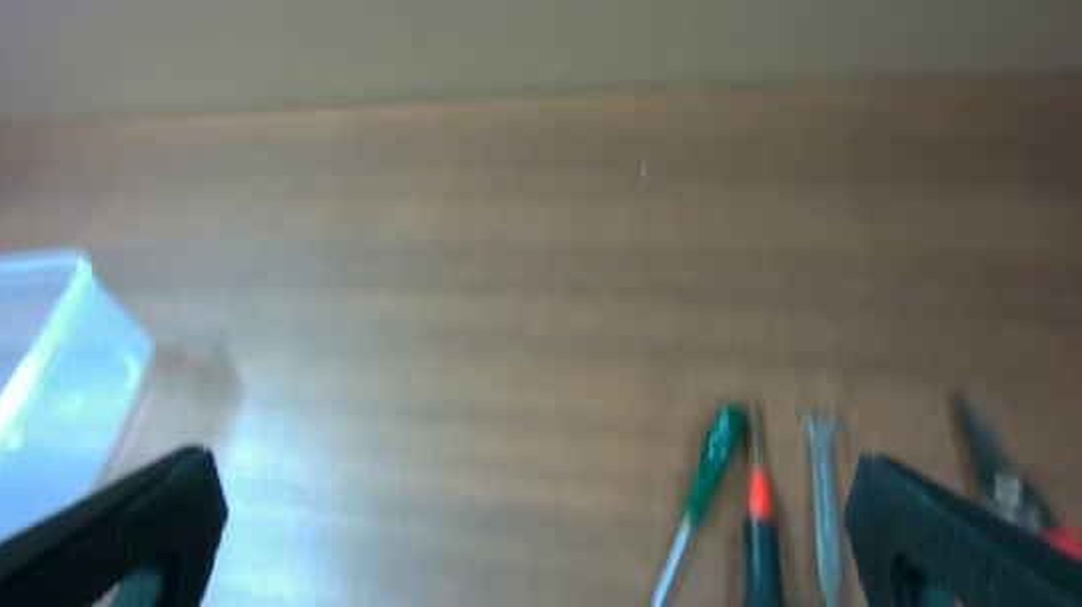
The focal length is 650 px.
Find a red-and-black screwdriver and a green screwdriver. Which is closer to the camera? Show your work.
Red-and-black screwdriver: pixel (763, 564), depth ≈ 32.3 cm
Green screwdriver: pixel (727, 430), depth ≈ 37.1 cm
Depths: 32.3 < 37.1
Answer: red-and-black screwdriver
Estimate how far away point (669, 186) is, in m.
0.517
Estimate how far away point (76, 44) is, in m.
0.659
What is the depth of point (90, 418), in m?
0.449
